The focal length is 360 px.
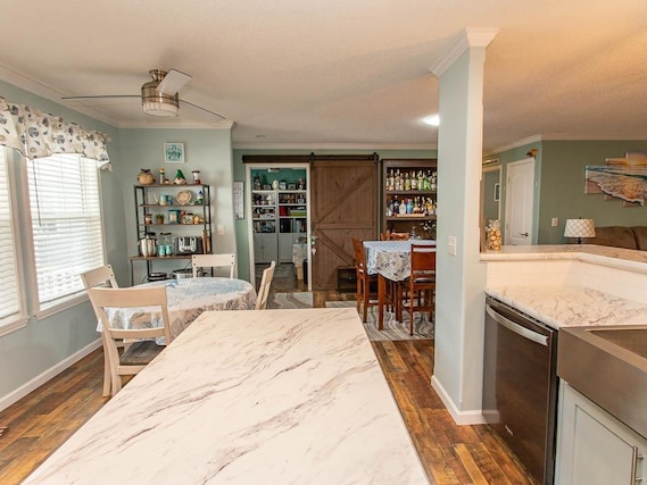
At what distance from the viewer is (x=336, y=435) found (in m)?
0.72

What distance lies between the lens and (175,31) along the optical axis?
6.72 feet

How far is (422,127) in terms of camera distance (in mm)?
4526

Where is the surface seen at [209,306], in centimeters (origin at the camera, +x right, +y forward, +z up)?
(-75, 242, -42)

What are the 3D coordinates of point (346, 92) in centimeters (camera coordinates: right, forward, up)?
(20, 310, 130)

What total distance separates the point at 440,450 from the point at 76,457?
1.90m

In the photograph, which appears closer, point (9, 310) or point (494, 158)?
point (9, 310)

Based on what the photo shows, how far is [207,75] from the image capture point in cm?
271

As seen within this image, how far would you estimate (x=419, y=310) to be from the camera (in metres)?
3.76

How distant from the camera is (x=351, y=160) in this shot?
18.8 ft

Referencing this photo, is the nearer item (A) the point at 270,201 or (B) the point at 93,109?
(B) the point at 93,109

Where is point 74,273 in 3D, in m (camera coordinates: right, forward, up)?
(-2.29, 3.41, -0.28)

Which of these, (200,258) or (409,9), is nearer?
(409,9)

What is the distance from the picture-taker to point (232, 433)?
0.75 metres

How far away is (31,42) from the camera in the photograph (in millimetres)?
2205

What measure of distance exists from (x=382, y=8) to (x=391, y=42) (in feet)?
1.28

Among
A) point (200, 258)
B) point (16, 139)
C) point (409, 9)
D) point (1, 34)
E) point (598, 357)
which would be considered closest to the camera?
point (598, 357)

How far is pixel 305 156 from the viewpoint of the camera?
5696mm

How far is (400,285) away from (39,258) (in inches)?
133

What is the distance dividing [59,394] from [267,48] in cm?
291

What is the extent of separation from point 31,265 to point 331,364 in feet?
9.55

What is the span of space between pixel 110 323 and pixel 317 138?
3.73 meters

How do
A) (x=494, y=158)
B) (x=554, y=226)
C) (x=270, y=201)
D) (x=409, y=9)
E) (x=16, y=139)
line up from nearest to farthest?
(x=409, y=9) → (x=16, y=139) → (x=554, y=226) → (x=494, y=158) → (x=270, y=201)
